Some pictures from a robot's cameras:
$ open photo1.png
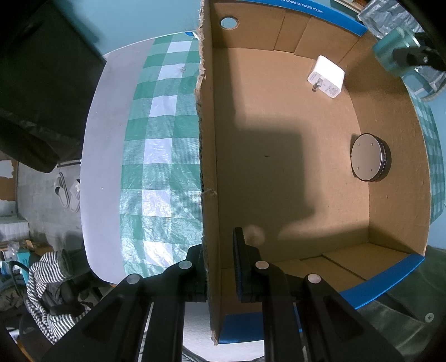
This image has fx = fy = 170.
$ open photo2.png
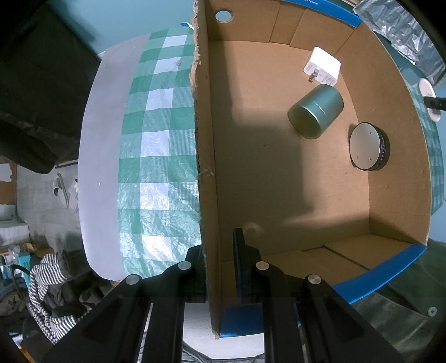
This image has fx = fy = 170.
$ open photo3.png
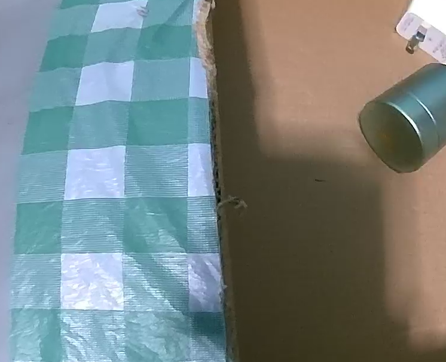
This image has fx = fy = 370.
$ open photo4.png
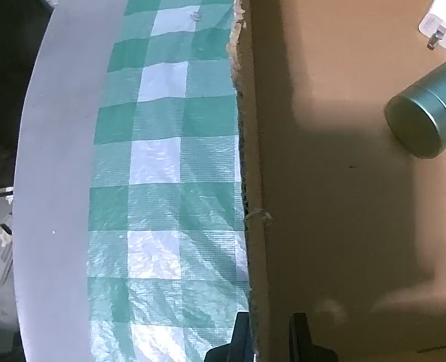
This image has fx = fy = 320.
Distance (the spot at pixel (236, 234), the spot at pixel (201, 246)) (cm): 2
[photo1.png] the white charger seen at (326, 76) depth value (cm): 16
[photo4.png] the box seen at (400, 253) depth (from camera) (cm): 17
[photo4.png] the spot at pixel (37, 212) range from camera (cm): 21
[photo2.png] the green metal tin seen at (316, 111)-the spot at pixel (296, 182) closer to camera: green metal tin seen at (316, 111)
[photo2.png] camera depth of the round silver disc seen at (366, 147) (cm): 15
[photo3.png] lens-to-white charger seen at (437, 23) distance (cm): 21
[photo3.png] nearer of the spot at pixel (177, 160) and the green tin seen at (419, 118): green tin seen at (419, 118)
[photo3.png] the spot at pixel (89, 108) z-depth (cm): 21
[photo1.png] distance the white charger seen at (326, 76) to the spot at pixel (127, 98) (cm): 27
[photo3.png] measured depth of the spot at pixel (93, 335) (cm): 17
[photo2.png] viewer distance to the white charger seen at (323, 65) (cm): 16
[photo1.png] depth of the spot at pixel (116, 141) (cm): 18
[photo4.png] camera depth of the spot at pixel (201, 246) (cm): 18
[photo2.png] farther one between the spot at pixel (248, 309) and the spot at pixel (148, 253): spot at pixel (148, 253)
